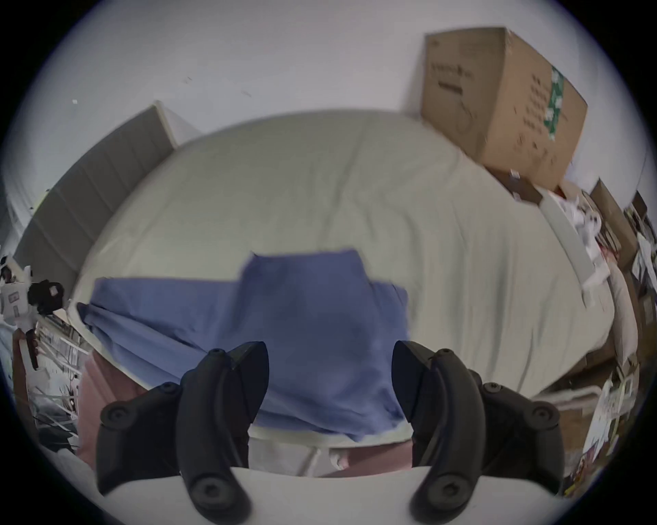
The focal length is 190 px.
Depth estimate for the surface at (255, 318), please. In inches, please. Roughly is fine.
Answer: 9
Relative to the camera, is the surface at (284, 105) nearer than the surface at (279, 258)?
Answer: No.
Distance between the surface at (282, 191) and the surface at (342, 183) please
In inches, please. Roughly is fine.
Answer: 5
